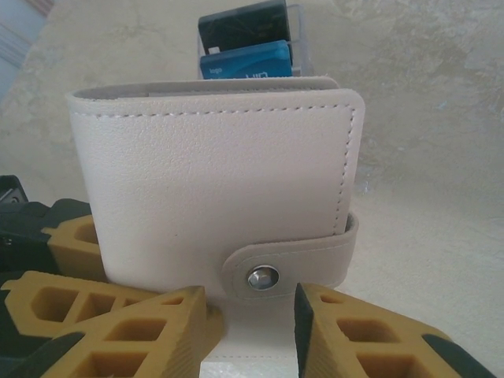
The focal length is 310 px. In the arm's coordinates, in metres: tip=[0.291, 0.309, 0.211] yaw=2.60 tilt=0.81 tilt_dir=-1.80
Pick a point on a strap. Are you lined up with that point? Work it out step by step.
Strap: pixel (291, 264)
Spot straight below the gripper: (252, 298)
Gap right in the picture: about 0.013 m
Gap up in the picture: about 0.010 m
Picture right, in the arm's axes = (cos(yaw), sin(yaw)) = (cos(2.60), sin(2.60)) = (-0.857, 0.516)
Picture up, in the arm's axes = (-sin(yaw), cos(yaw)) = (-0.516, -0.857)
Move = gap right * picture right + gap up * picture up = 0.013 * (-0.857, 0.516) + 0.010 * (-0.516, -0.857) = (-0.016, -0.002) m
Goal = tip + move = (0.291, 0.309) + (-0.016, -0.002) = (0.275, 0.307) m
Length of the move = sqrt((-0.016)^2 + (-0.002)^2) = 0.016 m
Lined up (within 0.02 m)? 0.016 < 0.02, so yes
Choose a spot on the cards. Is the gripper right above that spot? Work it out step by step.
Cards: pixel (246, 47)
Spot straight below the gripper: (252, 298)
Gap right in the picture: about -0.048 m
Gap up in the picture: about 0.212 m
Picture right, in the arm's axes = (cos(yaw), sin(yaw)) = (cos(2.60), sin(2.60)) = (-0.857, 0.516)
Picture up, in the arm's axes = (-sin(yaw), cos(yaw)) = (-0.516, -0.857)
Move = gap right * picture right + gap up * picture up = -0.048 * (-0.857, 0.516) + 0.212 * (-0.516, -0.857) = (-0.068, -0.206) m
Goal = tip + move = (0.291, 0.309) + (-0.068, -0.206) = (0.223, 0.103) m
Length of the move = sqrt((-0.068)^2 + (-0.206)^2) = 0.217 m
Lined up (within 0.02 m)? 0.217 >= 0.02, so no
